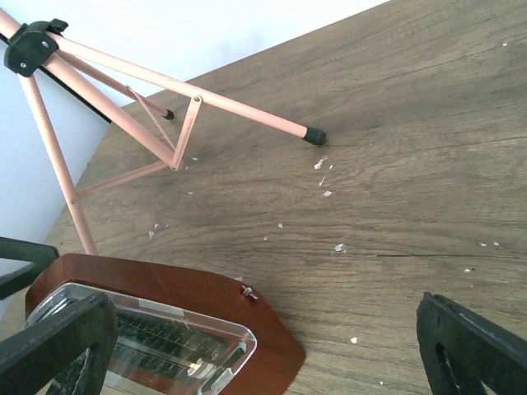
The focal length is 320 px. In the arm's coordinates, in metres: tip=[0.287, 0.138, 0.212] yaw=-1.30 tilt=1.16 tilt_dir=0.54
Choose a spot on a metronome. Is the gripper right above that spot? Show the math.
Metronome: pixel (198, 332)
Where the gripper would land: (406, 387)
Error right in the image ≈ -0.098 m
Error up in the image ≈ 0.024 m
Image right, in the arm's axes = (cos(yaw), sin(yaw)) = (cos(-1.30), sin(-1.30)) = (0.267, -0.964)
Image up, in the arm's axes = (-sin(yaw), cos(yaw)) = (0.964, 0.267)
Move = error right * image right + error up * image up = -0.098 * (0.267, -0.964) + 0.024 * (0.964, 0.267) = (-0.003, 0.101) m
Goal = tip + move = (0.287, 0.138) + (-0.003, 0.101) = (0.284, 0.239) m
Distance to move = sqrt((-0.003)^2 + 0.101^2) = 0.101 m
Lined up (within 0.02 m)? 0.101 >= 0.02, so no
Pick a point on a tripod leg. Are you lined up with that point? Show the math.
Tripod leg: pixel (30, 86)
Where the gripper would land: (406, 387)
Error right in the image ≈ -0.258 m
Error up in the image ≈ 0.256 m
Image right, in the arm's axes = (cos(yaw), sin(yaw)) = (cos(-1.30), sin(-1.30)) = (0.267, -0.964)
Image up, in the arm's axes = (-sin(yaw), cos(yaw)) = (0.964, 0.267)
Move = error right * image right + error up * image up = -0.258 * (0.267, -0.964) + 0.256 * (0.964, 0.267) = (0.178, 0.317) m
Goal = tip + move = (0.287, 0.138) + (0.178, 0.317) = (0.465, 0.455) m
Distance to move = sqrt(0.178^2 + 0.317^2) = 0.364 m
Lined up (within 0.02 m)? 0.364 >= 0.02, so no
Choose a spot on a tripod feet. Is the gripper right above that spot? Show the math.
Tripod feet: pixel (315, 136)
Where the gripper would land: (406, 387)
Error right in the image ≈ -0.035 m
Error up in the image ≈ 0.261 m
Image right, in the arm's axes = (cos(yaw), sin(yaw)) = (cos(-1.30), sin(-1.30)) = (0.267, -0.964)
Image up, in the arm's axes = (-sin(yaw), cos(yaw)) = (0.964, 0.267)
Move = error right * image right + error up * image up = -0.035 * (0.267, -0.964) + 0.261 * (0.964, 0.267) = (0.242, 0.103) m
Goal = tip + move = (0.287, 0.138) + (0.242, 0.103) = (0.529, 0.241) m
Distance to move = sqrt(0.242^2 + 0.103^2) = 0.263 m
Lined up (within 0.02 m)? 0.263 >= 0.02, so no
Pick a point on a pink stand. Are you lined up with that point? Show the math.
Pink stand: pixel (61, 62)
Where the gripper would land: (406, 387)
Error right in the image ≈ -0.233 m
Error up in the image ≈ 0.289 m
Image right, in the arm's axes = (cos(yaw), sin(yaw)) = (cos(-1.30), sin(-1.30)) = (0.267, -0.964)
Image up, in the arm's axes = (-sin(yaw), cos(yaw)) = (0.964, 0.267)
Move = error right * image right + error up * image up = -0.233 * (0.267, -0.964) + 0.289 * (0.964, 0.267) = (0.216, 0.302) m
Goal = tip + move = (0.287, 0.138) + (0.216, 0.302) = (0.503, 0.440) m
Distance to move = sqrt(0.216^2 + 0.302^2) = 0.371 m
Lined up (within 0.02 m)? 0.371 >= 0.02, so no
